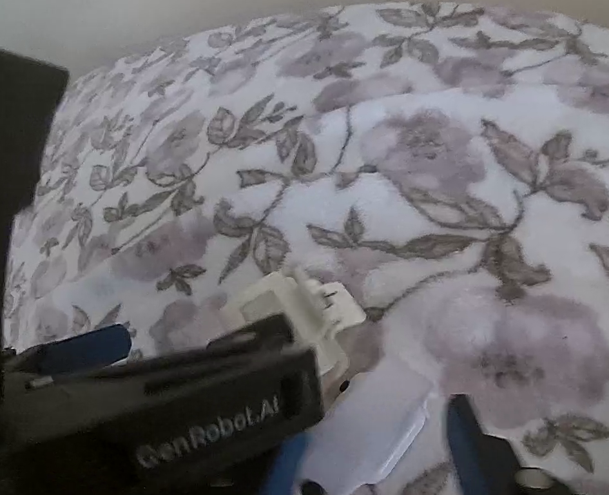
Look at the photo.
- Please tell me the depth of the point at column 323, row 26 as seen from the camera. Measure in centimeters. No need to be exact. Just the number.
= 33
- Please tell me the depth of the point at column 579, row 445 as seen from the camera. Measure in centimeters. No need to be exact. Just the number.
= 11
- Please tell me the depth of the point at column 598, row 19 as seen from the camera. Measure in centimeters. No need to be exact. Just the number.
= 23
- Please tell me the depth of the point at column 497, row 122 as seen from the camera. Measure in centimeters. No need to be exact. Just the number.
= 20
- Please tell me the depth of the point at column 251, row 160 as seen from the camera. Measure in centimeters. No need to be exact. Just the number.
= 26
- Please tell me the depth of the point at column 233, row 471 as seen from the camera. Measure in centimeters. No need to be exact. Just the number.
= 8
